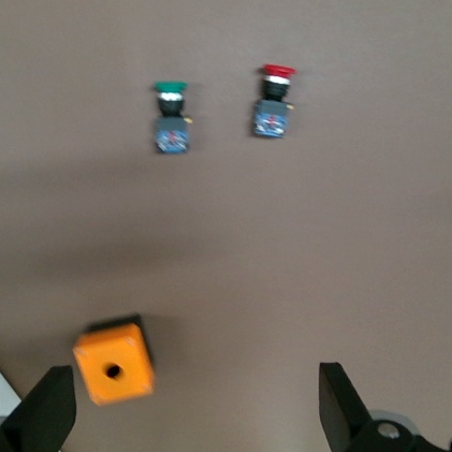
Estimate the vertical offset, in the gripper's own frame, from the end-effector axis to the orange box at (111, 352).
Down by 5.5 inches.

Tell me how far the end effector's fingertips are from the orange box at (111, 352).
14.7 inches.

